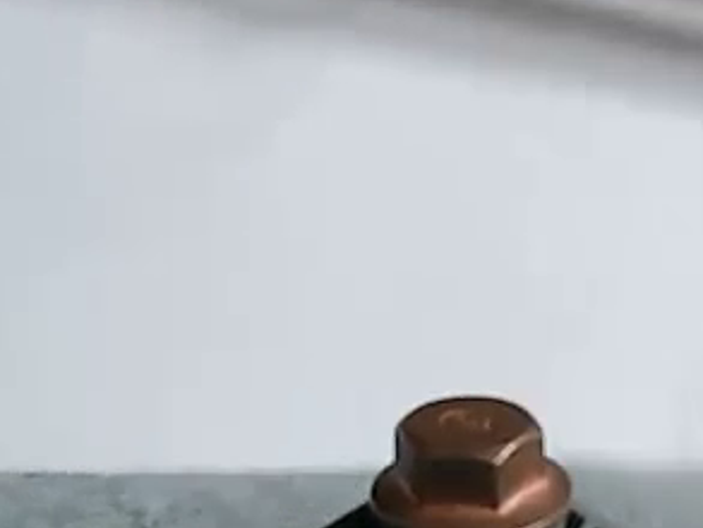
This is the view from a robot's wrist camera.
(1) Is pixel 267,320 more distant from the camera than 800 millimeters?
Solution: no
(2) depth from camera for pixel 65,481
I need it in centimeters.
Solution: It's roughly 48 centimeters from the lens.
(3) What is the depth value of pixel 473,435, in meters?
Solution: Approximately 0.10 meters.
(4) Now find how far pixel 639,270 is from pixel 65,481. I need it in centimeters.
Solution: Roughly 30 centimeters in a straight line.
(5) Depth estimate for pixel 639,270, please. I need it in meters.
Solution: 0.57 meters, roughly.
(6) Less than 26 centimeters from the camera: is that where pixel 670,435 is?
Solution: no
